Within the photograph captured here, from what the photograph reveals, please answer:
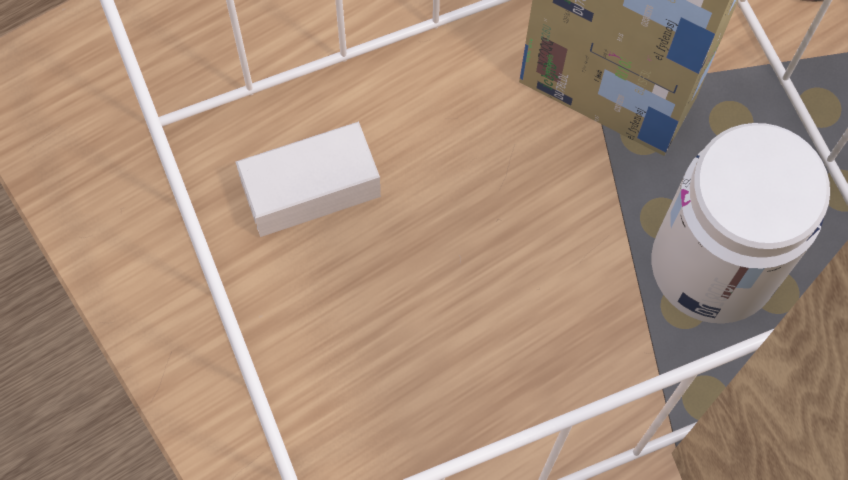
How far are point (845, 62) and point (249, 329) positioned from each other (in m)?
0.341

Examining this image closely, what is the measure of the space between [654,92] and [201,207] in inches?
9.18

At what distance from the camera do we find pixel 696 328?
0.724 m

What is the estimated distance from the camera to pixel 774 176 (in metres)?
0.634

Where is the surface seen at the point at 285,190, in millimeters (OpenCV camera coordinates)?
(-67, -24, 716)

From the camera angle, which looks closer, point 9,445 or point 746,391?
point 746,391

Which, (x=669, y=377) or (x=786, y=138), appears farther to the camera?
(x=786, y=138)

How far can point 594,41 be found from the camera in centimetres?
69.0

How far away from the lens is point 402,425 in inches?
27.89

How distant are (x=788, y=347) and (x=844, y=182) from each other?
27.1 centimetres

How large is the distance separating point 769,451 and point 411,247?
243 mm

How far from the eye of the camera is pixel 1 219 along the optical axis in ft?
5.185

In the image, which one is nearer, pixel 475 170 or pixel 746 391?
pixel 746 391

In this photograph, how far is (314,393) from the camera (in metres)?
0.713

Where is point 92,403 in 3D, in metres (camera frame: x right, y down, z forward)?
(-0.341, 0.168, 1.513)

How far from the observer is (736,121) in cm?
76.2

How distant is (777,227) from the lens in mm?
626
